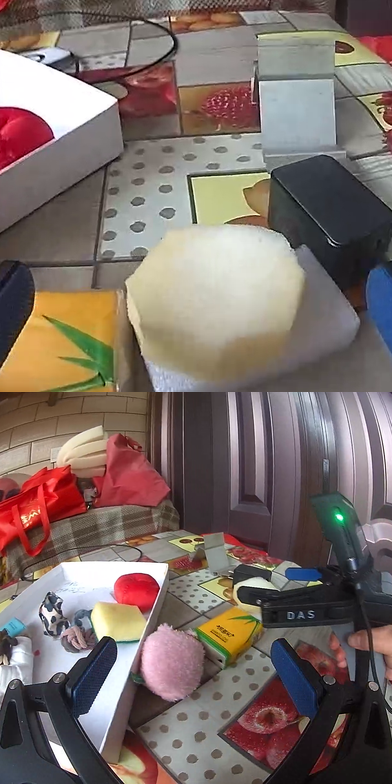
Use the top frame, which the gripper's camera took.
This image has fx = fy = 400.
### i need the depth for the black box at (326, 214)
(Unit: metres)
0.179

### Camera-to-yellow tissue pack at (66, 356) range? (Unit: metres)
0.136

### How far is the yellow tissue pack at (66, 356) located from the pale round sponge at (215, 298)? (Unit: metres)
0.060

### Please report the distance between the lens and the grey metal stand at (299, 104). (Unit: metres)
0.269

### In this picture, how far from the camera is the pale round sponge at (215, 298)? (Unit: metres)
0.134

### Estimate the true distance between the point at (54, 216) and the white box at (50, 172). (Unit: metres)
0.027

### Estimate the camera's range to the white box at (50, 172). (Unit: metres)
0.235

